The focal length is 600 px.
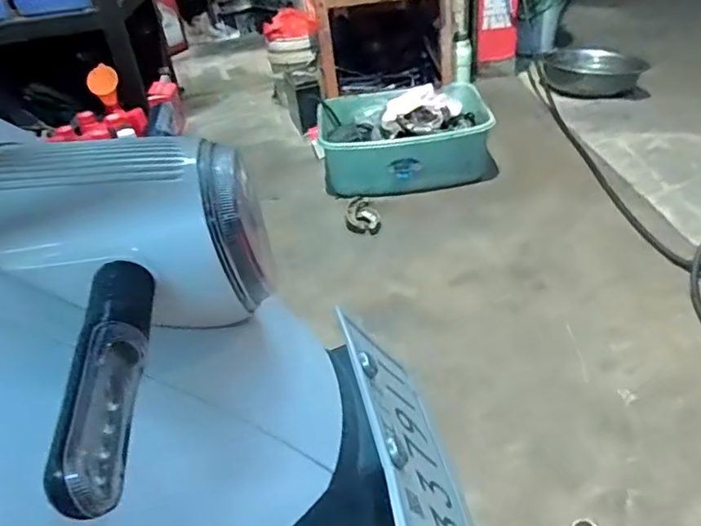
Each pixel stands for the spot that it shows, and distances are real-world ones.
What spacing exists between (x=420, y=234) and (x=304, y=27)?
1.08m

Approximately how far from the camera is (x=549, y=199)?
1394 mm

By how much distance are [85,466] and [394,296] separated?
1.04m

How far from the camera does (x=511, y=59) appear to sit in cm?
226.4

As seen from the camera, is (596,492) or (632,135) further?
(632,135)

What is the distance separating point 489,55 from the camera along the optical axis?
7.395ft

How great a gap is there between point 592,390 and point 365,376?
64.0 centimetres

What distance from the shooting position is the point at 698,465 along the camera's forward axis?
31.91 inches

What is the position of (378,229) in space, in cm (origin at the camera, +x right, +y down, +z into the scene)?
(6.6, -7.8, 141.7)

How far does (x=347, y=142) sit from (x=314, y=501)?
50.60 inches

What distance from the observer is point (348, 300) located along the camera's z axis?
1.21 m

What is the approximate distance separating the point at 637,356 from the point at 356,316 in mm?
498

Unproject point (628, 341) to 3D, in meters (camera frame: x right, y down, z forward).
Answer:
(0.473, 0.132, 1.017)

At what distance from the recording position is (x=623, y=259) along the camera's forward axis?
1.19m

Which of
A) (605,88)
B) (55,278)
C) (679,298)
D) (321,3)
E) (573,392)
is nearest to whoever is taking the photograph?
(55,278)

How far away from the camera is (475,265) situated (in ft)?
4.07

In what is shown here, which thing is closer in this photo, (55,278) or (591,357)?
(55,278)

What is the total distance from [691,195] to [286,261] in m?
0.99

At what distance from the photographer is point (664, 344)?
3.304 ft

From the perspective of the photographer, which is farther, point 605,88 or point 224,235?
point 605,88

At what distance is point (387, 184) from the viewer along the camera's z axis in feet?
4.95

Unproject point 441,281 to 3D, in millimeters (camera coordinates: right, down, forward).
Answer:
(184, 37, 1214)

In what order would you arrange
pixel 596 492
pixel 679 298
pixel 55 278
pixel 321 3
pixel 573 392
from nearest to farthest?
pixel 55 278, pixel 596 492, pixel 573 392, pixel 679 298, pixel 321 3
